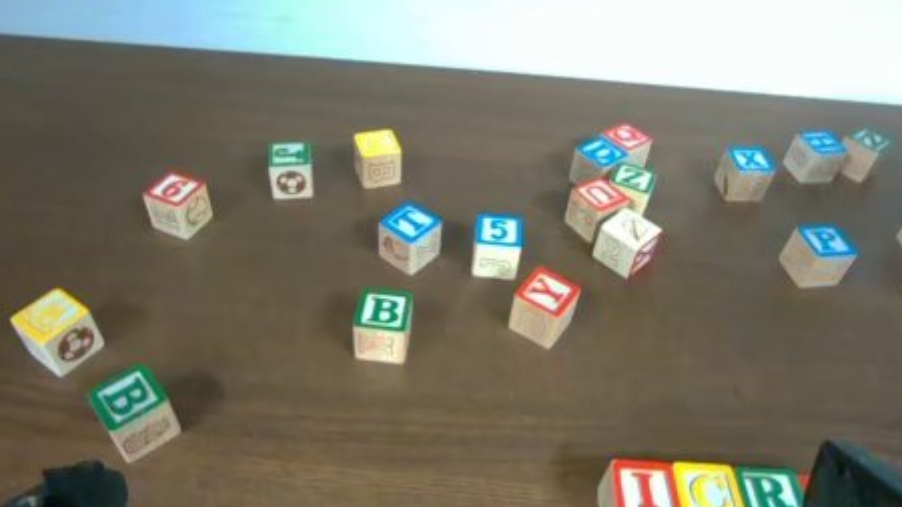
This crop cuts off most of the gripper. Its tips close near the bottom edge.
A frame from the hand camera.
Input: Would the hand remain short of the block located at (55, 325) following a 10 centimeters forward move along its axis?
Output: Yes.
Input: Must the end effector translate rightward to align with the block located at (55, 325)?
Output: No.
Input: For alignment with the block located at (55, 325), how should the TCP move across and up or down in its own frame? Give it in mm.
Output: left by 210; down by 111
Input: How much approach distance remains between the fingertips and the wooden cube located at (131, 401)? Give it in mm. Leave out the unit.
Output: 186
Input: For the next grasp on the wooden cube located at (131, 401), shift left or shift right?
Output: left
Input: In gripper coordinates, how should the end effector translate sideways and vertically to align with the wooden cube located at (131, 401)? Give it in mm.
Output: left by 154; down by 129
